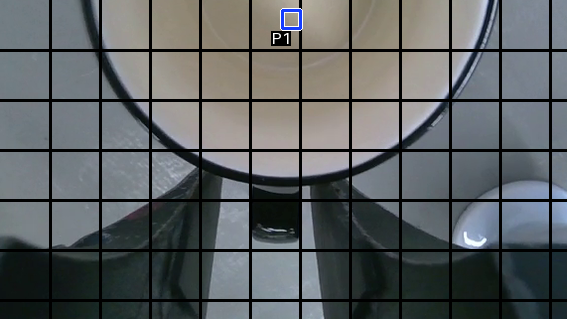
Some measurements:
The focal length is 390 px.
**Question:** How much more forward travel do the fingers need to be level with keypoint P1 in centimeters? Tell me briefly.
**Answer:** Approximately 5.0 centimetres.

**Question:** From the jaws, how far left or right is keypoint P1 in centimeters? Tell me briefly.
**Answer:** Approximately 1.0 centimetres to the right.

